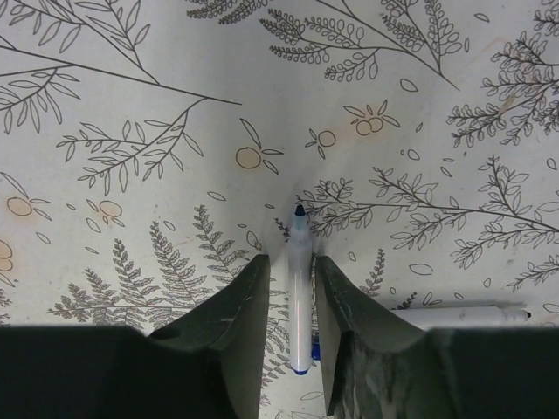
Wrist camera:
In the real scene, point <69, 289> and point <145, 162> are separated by 7.1 centimetres, point to point.
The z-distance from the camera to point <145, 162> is 13.3 centimetres.
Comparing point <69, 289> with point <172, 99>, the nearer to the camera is point <172, 99>.
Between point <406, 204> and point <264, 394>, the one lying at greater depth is point <264, 394>.
